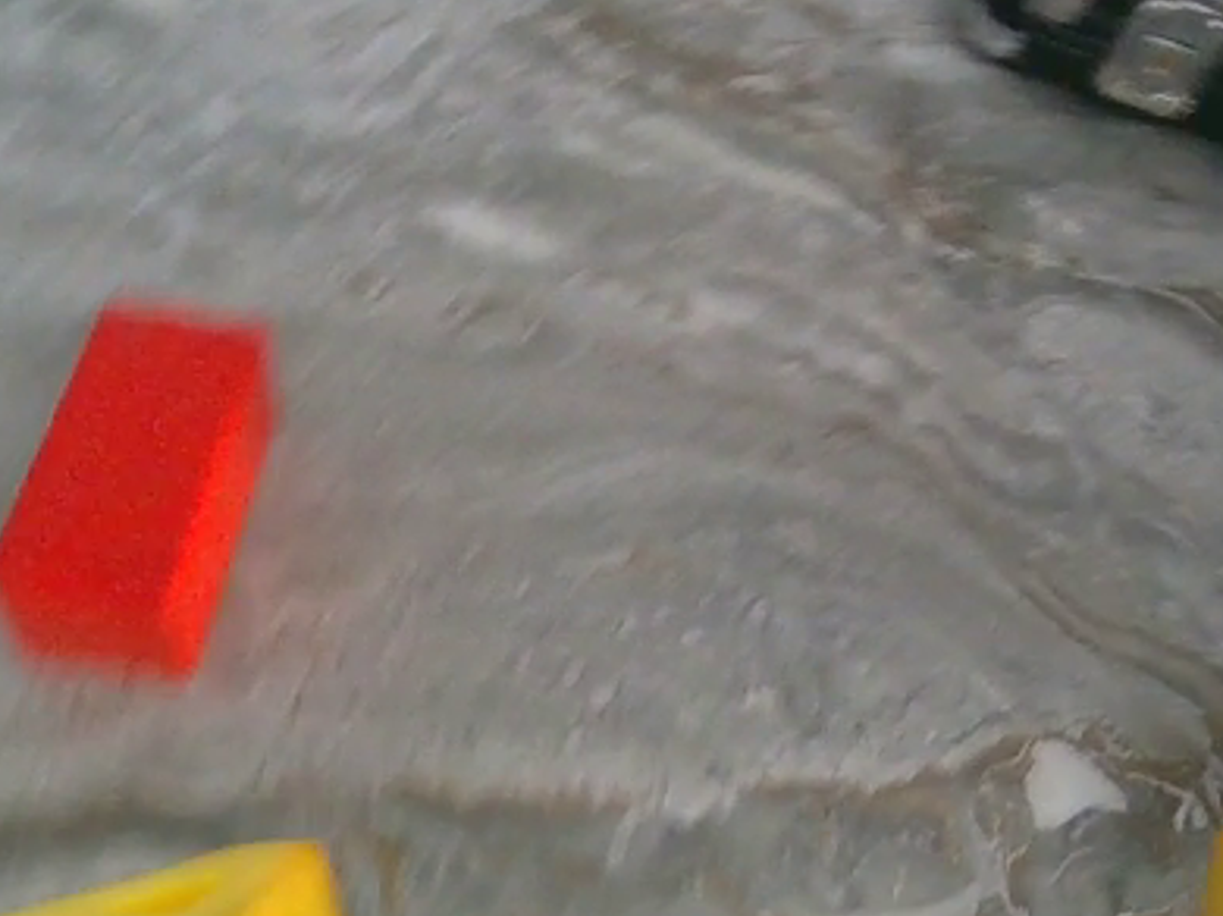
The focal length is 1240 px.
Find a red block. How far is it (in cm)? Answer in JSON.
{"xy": [130, 484], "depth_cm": 20.4}
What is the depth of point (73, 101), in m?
0.28
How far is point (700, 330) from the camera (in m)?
0.29
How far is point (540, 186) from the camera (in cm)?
30.4
